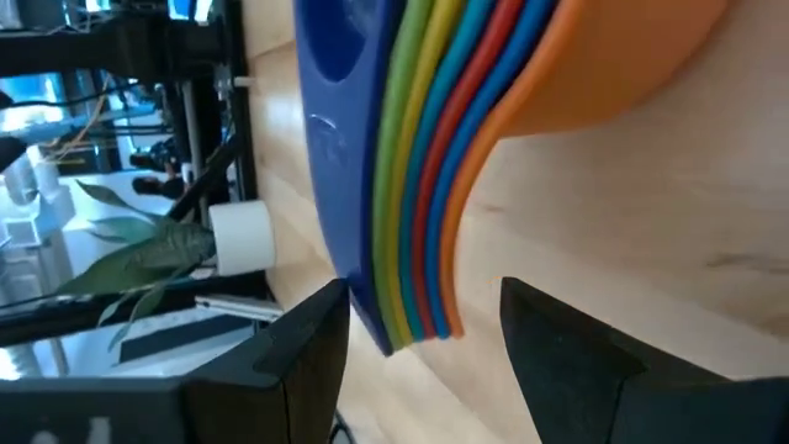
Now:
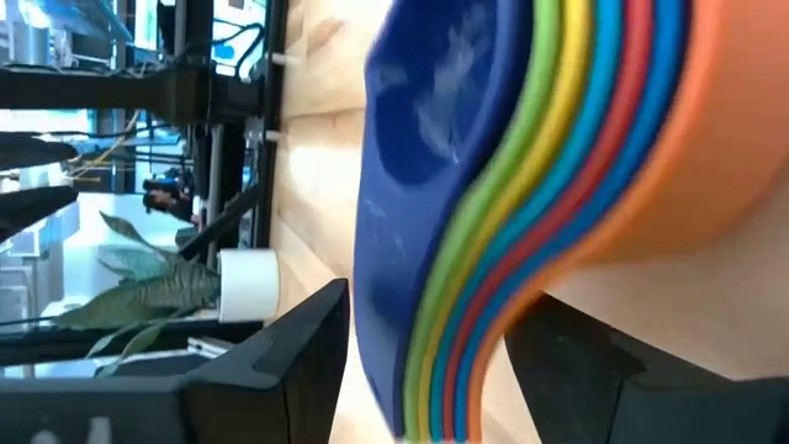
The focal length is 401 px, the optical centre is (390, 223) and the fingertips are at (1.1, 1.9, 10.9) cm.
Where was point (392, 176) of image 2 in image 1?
[326, 75]
